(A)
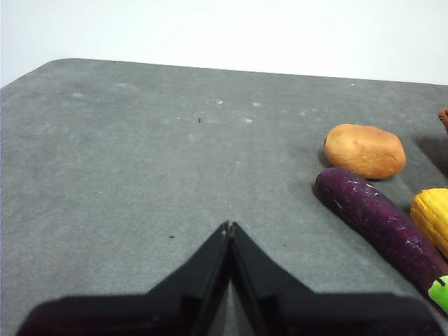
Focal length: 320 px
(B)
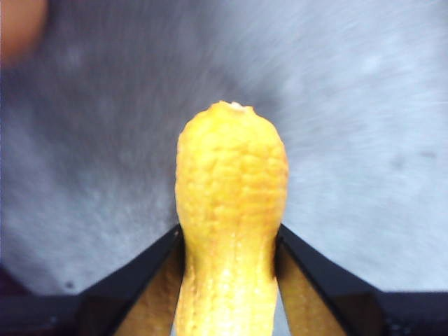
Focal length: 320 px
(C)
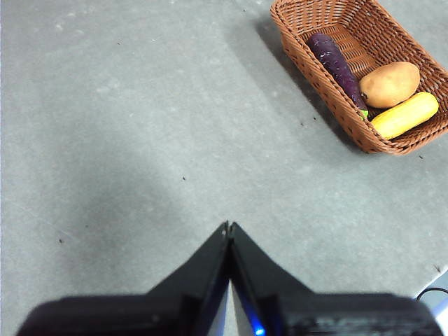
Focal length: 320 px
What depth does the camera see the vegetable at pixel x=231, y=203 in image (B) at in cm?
about 11.2 cm
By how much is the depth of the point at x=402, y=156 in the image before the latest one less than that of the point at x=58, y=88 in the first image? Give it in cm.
36.3 cm
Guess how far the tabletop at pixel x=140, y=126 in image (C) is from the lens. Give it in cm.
about 41.4 cm
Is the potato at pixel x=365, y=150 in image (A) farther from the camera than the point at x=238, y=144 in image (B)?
yes
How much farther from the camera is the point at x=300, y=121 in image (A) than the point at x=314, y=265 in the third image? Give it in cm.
15.1 cm
